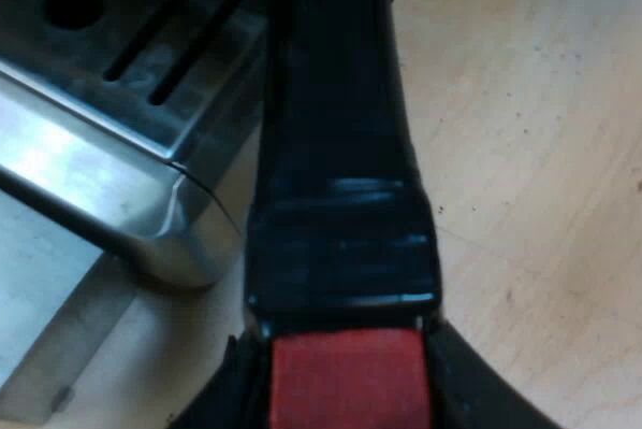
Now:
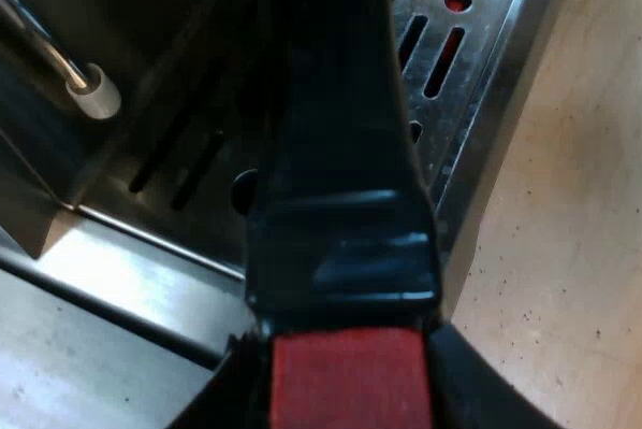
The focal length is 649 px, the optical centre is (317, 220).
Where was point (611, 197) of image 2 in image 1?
[486, 78]
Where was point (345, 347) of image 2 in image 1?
moved
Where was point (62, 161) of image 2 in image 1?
out of view
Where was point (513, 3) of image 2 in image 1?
out of view
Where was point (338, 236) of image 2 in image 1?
moved
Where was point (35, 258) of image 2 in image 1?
out of view
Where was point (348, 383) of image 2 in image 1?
moved
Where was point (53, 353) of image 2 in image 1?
out of view
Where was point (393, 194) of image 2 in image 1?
moved
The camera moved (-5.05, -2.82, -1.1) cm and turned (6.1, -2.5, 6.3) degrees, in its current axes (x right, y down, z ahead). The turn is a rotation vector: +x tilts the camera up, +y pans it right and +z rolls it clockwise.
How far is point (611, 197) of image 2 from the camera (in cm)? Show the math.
Match in image 1: (486, 78)
Lens distortion: small
Corrected for the turn = (486, 78) rotated by (-6.1, 2.5, -6.3) degrees = (500, 129)
Disparity in x = 500 - 611 = -111 px
Pixels from centre = 500 - 317 = 183 px
Depth = (focal length * move right - pixels from centre * move ahead) / disparity = (649 * (-5.05) - 183 * (-1.1)) / (-111) = (-3277.45 - (-201.3)) / (-111) = -3076.15 / (-111) = 27.7 cm
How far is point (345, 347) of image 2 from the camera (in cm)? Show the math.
Match in image 1: it moved, so can't triangulate
Estimated depth ≈ 8.3 cm
